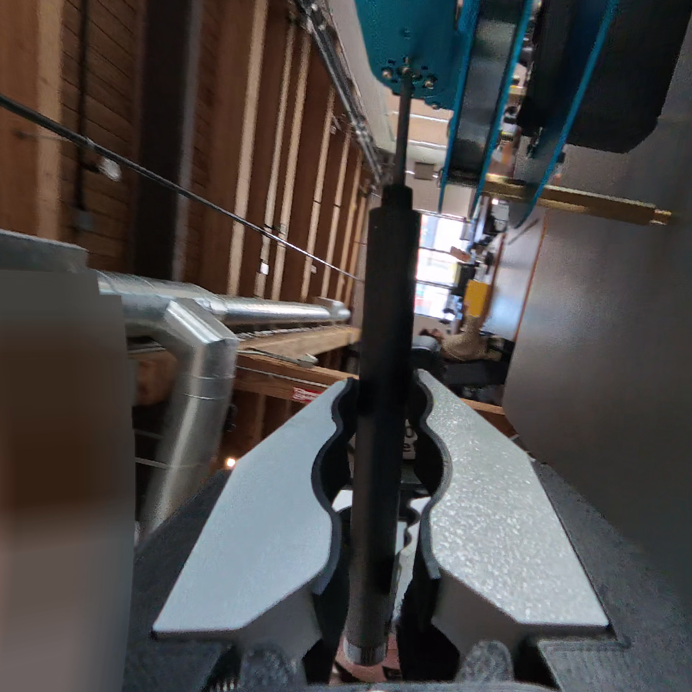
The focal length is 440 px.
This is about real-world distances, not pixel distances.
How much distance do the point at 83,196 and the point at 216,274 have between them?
155.9 centimetres

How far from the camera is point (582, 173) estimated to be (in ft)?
0.887

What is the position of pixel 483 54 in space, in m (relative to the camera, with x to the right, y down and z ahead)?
(0.034, -0.067, 0.115)

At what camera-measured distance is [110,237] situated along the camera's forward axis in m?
3.372

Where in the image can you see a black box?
(608, 46)

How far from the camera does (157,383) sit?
286.8 cm

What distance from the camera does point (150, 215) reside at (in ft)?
11.394

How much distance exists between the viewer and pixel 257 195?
5214 mm

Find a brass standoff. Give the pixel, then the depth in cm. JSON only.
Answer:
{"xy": [596, 210], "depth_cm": 15.3}

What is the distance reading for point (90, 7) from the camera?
303.6 cm

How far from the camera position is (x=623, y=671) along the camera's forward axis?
4.9 centimetres

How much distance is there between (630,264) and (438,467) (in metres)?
0.126

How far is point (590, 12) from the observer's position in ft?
0.379

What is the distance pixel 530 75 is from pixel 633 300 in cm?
7.9

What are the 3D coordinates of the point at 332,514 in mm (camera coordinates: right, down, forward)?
(-2, 33, 79)

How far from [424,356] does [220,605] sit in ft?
0.677
